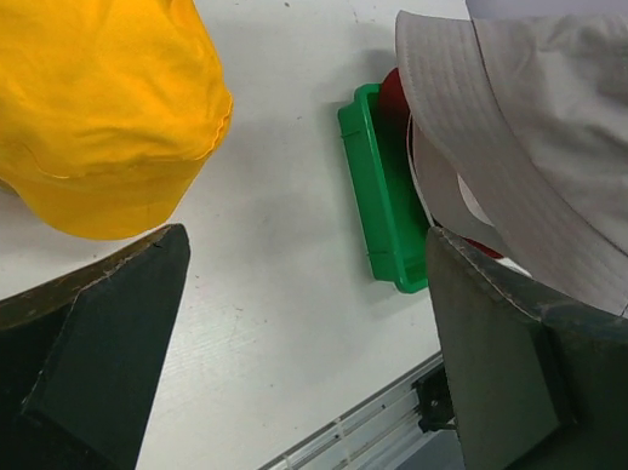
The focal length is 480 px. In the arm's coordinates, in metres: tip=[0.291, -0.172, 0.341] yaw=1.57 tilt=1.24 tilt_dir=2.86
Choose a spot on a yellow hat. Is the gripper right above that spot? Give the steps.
Yellow hat: pixel (86, 95)
Spot straight below the gripper: (78, 279)
Gap right in the picture ≈ -0.052 m
Gap up in the picture ≈ 0.067 m
Picture right, in the arm's axes = (cos(yaw), sin(yaw)) = (cos(1.57), sin(1.57)) = (0.001, 1.000)
Picture up, in the arm's axes = (-sin(yaw), cos(yaw)) = (-1.000, 0.001)
Move = gap right × picture right + gap up × picture up = -0.052 × (0.001, 1.000) + 0.067 × (-1.000, 0.001) = (-0.067, -0.052) m
Target = tip + move = (0.291, -0.172) + (-0.067, -0.052) = (0.224, -0.224) m
Length of the move = √((-0.067)² + (-0.052)²) = 0.085 m
Lined up (within 0.02 m)? 0.085 ≥ 0.02, so no
